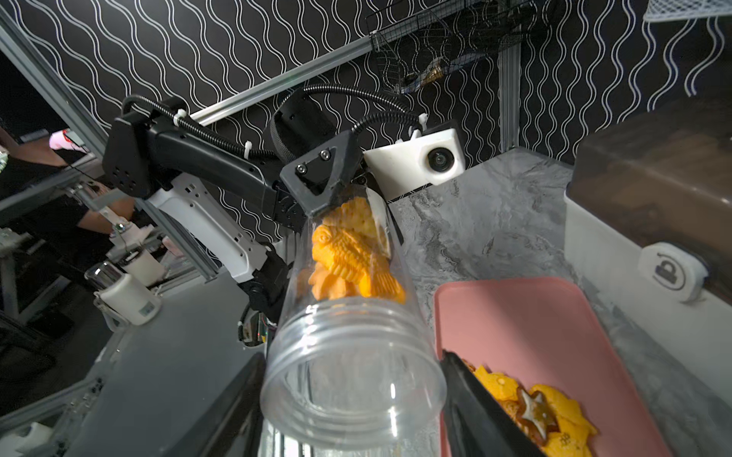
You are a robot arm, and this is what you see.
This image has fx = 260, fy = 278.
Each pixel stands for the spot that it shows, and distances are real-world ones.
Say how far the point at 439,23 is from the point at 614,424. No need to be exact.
about 76 cm
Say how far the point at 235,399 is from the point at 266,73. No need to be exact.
about 67 cm
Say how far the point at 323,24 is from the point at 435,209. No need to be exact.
about 49 cm
